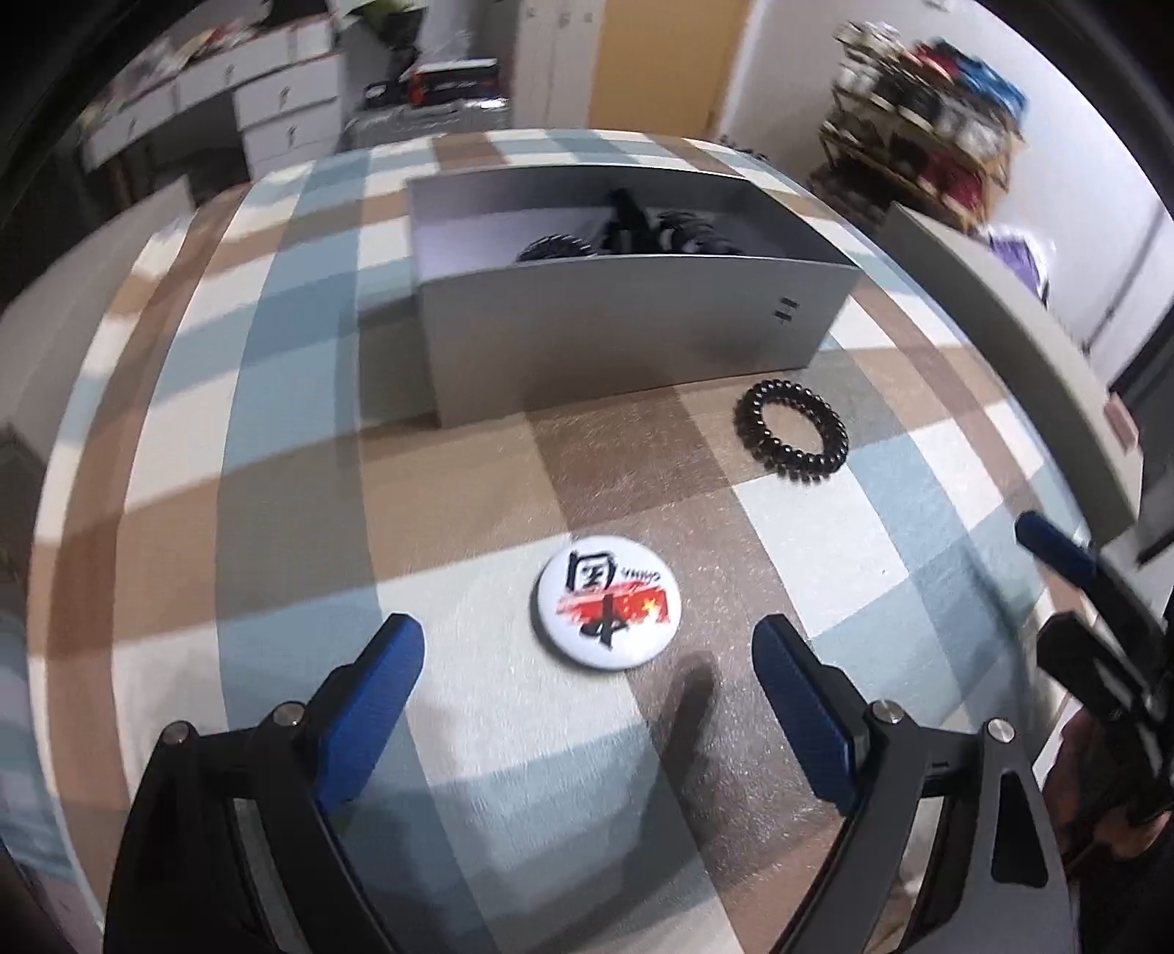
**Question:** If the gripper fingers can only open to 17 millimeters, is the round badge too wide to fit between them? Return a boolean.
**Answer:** True

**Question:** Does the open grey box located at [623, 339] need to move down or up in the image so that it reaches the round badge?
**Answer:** down

